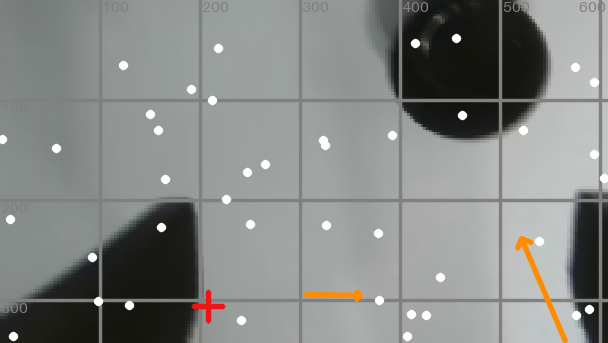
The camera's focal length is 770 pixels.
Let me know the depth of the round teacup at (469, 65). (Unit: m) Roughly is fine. 0.24
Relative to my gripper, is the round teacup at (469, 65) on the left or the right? right
